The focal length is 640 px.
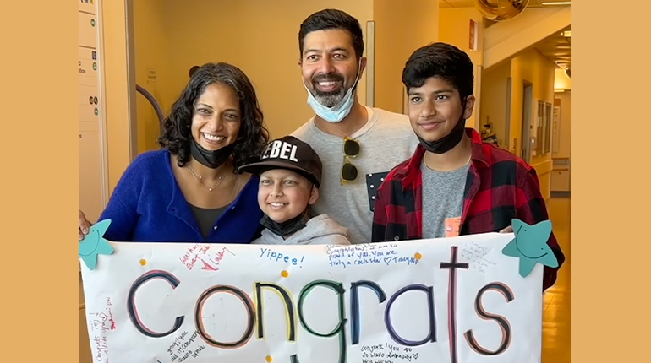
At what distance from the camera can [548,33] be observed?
8.22 m

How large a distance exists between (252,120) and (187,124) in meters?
0.21

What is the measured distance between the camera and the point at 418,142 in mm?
2145

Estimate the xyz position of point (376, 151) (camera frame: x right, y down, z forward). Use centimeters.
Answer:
(17, -10, 217)

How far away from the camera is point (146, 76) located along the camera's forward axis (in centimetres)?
421

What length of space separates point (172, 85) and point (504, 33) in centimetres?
551

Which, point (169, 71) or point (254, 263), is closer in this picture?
point (254, 263)

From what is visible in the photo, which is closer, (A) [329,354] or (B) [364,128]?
(A) [329,354]

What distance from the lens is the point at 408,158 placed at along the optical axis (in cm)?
215

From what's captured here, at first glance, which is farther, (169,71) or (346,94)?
(169,71)

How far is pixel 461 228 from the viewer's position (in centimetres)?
182

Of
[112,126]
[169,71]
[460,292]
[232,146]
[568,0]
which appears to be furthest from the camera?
[568,0]

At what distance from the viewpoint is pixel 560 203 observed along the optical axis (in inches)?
526

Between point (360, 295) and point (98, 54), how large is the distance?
6.90ft

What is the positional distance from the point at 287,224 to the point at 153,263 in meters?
0.44

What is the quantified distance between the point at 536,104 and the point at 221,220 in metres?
11.4

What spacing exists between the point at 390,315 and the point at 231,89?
2.81 feet

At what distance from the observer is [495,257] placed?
170 cm

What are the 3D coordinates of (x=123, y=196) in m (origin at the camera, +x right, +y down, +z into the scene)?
(-0.63, 0.05, 2.00)

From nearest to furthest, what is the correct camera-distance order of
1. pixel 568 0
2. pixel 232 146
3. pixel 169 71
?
pixel 232 146 < pixel 169 71 < pixel 568 0

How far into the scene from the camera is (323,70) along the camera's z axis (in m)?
2.12

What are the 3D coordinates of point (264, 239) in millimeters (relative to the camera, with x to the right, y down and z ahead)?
(-200, 189, 2086)

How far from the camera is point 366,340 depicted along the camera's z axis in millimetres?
1756
